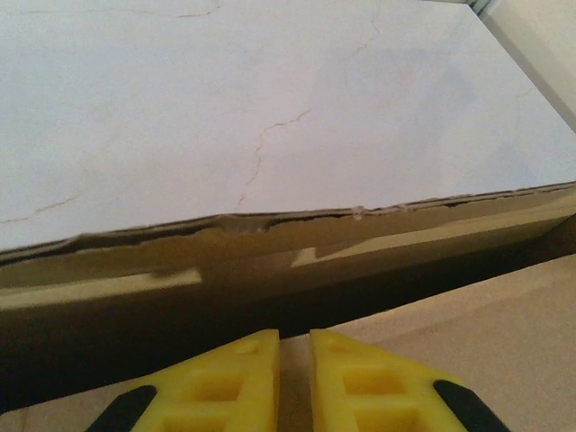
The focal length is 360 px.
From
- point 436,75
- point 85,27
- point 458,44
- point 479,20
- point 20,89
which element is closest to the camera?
point 20,89

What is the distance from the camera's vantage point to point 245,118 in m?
0.339

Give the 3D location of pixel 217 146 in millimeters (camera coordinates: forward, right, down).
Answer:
(313, -63, -61)

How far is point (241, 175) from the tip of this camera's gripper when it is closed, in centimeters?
22.7

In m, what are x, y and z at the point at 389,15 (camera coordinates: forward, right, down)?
(0.515, 0.148, -0.293)

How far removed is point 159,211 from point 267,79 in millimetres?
191

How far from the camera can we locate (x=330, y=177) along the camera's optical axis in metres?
0.333

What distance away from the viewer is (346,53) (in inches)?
17.22

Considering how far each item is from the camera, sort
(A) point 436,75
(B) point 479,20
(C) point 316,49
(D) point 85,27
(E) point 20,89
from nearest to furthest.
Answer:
(E) point 20,89
(D) point 85,27
(C) point 316,49
(A) point 436,75
(B) point 479,20

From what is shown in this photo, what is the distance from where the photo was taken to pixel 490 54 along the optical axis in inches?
21.57

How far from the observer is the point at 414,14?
0.539m

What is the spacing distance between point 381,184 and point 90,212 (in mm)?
254

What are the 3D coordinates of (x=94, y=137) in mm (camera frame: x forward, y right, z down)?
(283, -156, -63)

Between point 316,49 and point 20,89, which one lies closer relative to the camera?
point 20,89

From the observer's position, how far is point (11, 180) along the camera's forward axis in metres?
0.248

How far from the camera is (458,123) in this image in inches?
17.08

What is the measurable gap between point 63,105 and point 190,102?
103 mm

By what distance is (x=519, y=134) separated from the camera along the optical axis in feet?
1.518

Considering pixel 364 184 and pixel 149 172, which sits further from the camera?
pixel 364 184

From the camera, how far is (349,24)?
47.2cm

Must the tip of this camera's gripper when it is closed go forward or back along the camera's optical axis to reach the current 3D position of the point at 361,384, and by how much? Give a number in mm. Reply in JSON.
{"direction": "back", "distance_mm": 20}

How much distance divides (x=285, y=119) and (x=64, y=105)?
0.193 metres

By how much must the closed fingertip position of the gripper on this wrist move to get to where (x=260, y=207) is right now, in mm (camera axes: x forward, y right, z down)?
(202, -25, -42)

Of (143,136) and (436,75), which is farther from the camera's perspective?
(436,75)

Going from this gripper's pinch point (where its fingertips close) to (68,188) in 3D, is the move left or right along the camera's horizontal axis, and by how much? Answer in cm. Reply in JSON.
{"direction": "left", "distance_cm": 16.2}

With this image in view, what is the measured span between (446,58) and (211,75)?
0.350 m

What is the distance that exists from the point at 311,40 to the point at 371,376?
17.07 inches
